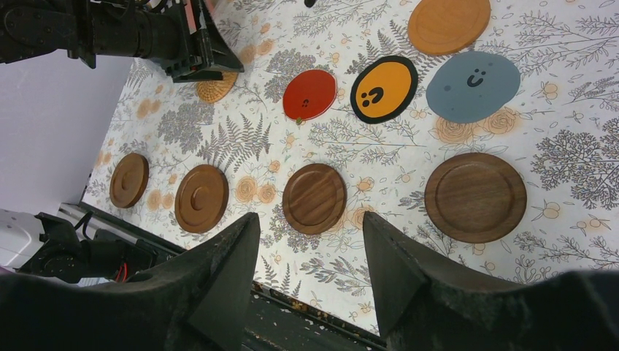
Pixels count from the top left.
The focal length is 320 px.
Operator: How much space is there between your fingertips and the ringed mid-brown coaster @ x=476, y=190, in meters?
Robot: I'd put it at 0.225 m.
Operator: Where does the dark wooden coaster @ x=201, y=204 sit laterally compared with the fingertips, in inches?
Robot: Maybe 6.9 in to the left.
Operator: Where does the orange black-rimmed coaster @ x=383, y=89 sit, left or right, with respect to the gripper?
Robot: That's right.
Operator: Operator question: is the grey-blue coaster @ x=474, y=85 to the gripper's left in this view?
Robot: no
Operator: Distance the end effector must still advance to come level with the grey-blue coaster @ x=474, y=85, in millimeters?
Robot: It's 211 mm.
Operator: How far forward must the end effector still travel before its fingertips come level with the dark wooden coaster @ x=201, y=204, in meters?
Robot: I'd say 0.204 m.
